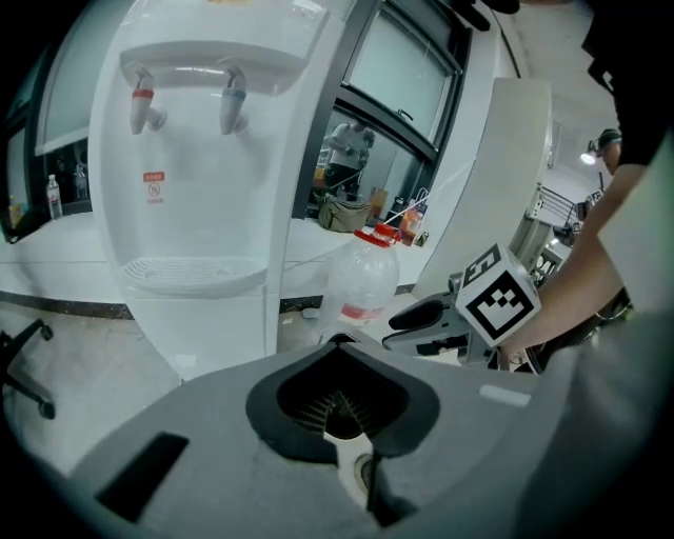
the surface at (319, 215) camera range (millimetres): 768
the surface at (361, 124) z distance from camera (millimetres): 778
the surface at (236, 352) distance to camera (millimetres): 321
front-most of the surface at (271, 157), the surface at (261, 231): surface at (271, 157)
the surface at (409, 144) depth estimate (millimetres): 858
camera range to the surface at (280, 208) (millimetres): 202
